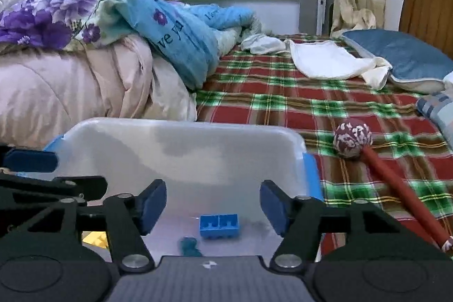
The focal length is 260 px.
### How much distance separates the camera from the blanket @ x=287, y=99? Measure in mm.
648 millimetres

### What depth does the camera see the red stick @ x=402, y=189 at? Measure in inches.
12.6 inches

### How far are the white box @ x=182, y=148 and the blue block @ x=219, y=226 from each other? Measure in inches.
4.2 inches

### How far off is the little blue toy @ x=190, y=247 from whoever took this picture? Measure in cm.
28.6 centimetres

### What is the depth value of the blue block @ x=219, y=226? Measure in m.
0.299 metres

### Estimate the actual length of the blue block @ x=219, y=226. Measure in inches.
2.0 inches

